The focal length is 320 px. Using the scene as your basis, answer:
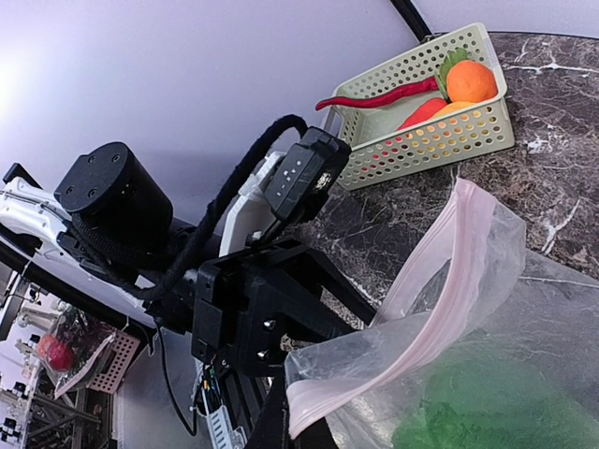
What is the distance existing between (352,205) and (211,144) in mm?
313

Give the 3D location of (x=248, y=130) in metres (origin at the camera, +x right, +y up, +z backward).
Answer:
(-0.085, 0.192, -0.626)

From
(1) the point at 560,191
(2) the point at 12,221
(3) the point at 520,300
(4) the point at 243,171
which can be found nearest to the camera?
(4) the point at 243,171

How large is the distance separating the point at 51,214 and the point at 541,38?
717 millimetres

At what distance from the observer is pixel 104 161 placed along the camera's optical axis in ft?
0.573

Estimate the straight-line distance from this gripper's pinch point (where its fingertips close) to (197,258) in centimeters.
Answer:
12.6

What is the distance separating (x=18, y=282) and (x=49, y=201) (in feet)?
2.216

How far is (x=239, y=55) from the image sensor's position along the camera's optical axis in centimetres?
55.8

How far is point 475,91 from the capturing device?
1.103ft

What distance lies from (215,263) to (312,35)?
594 millimetres

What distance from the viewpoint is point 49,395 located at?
7.813 ft

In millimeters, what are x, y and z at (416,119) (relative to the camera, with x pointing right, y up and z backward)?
(177, 150, -413)

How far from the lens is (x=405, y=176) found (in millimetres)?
430

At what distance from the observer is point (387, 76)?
500 millimetres

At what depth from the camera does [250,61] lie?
57.0 centimetres

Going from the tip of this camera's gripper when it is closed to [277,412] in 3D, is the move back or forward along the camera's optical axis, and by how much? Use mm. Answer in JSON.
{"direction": "back", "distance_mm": 24}

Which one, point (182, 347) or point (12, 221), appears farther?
point (182, 347)

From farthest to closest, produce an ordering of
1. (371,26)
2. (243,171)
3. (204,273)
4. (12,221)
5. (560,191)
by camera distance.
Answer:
(371,26) > (12,221) > (560,191) > (243,171) > (204,273)

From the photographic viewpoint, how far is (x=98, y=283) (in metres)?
0.640

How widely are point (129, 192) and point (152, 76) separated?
18.30 inches

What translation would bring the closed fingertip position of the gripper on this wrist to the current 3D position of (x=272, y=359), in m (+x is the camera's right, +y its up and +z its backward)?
(-0.011, -0.027, -0.083)

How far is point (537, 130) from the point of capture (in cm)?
29.8

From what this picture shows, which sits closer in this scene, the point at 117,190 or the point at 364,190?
the point at 117,190

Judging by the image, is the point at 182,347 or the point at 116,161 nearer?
the point at 116,161

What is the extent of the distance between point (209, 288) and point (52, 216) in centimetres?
22.6

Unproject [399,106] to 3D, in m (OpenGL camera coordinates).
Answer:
(0.195, 0.214, -0.529)

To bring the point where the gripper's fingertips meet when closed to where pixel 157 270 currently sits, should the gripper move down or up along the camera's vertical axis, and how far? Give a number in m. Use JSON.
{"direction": "up", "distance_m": 0.020}
